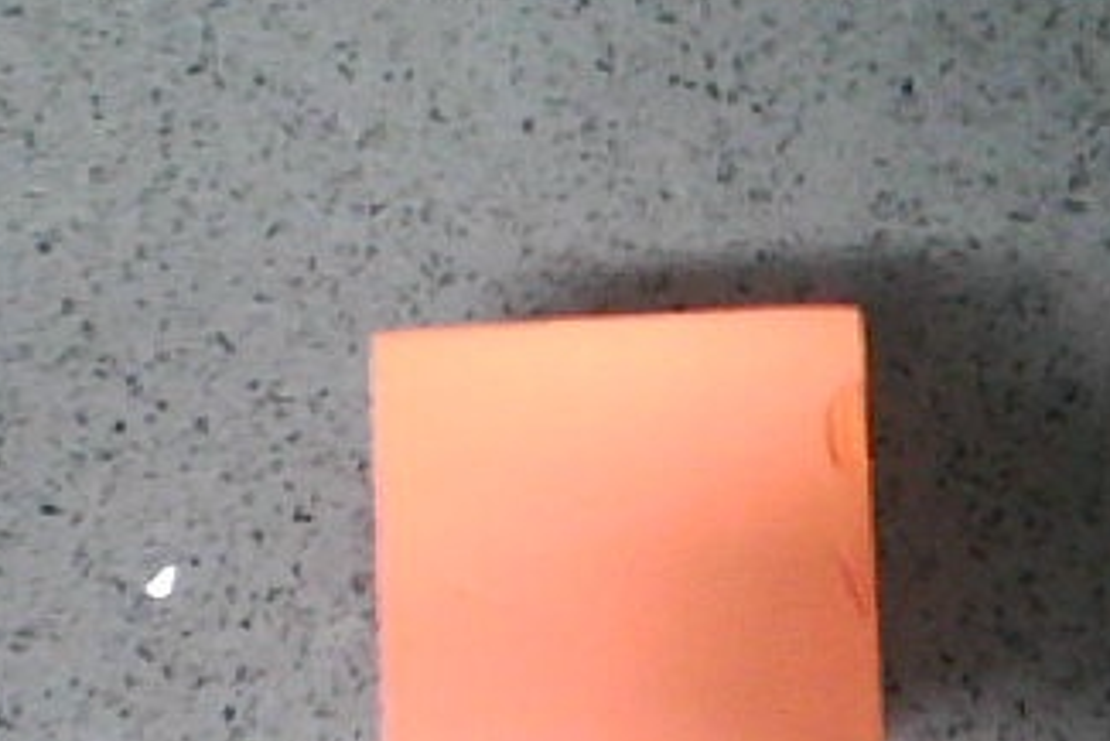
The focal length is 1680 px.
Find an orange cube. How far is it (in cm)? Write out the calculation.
Location: (623, 500)
Opposite edges: (377, 572), (872, 548)
Apparent size = sqrt((872 - 377)^2 + (572 - 548)^2) = 496 px
Actual size ≈ 6.0 cm
Distance = focal length * actual size / apparent size = 1680 * 6.0 / 496 = 20.3 cm
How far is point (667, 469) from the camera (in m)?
0.205
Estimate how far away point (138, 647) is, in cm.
27.0
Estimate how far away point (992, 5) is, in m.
0.263
